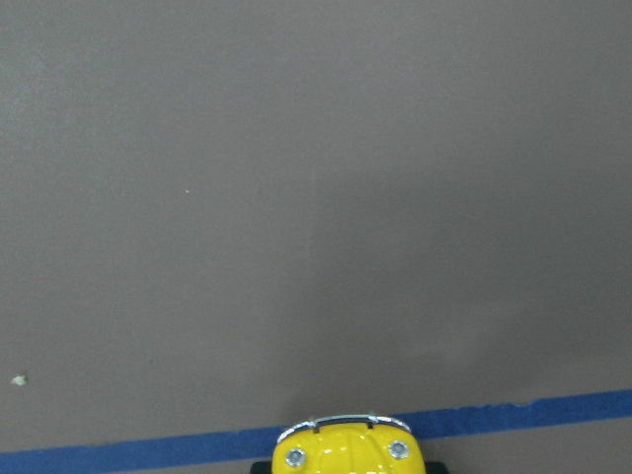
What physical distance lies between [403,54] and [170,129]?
0.318 ft

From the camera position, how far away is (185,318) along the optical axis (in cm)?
16.7

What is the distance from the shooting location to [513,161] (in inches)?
7.23

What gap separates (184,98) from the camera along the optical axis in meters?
0.18

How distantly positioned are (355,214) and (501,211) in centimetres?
5.8

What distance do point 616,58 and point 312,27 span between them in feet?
0.42

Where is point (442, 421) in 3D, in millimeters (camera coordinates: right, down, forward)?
(47, 68, 170)

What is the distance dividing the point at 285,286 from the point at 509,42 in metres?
0.14

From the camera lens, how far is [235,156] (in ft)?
0.58

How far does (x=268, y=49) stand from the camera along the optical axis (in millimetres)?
181

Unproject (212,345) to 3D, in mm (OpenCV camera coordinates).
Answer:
(-38, 39, 167)

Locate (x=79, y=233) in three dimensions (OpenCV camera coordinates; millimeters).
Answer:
(-87, -2, 168)

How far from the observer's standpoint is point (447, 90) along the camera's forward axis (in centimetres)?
18.5

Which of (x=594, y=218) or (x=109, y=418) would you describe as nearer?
(x=109, y=418)

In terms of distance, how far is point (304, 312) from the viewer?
0.561ft

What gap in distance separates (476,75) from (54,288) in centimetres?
18.2

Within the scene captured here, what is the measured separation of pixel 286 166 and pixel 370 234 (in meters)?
0.04

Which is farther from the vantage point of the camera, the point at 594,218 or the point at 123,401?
the point at 594,218

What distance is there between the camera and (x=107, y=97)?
174 mm

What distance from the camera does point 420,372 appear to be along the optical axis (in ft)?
0.56
